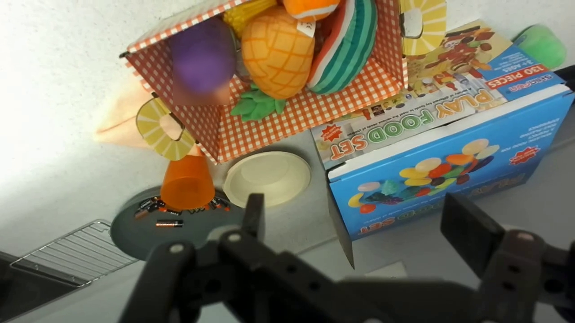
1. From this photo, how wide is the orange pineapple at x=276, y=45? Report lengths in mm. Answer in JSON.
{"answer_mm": 90}
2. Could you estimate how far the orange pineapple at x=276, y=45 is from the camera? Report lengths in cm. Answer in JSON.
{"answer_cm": 33.8}
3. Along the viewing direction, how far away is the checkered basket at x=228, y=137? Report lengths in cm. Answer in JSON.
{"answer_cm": 45.1}
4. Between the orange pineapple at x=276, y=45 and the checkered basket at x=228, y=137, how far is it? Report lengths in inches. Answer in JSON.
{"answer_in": 6.2}
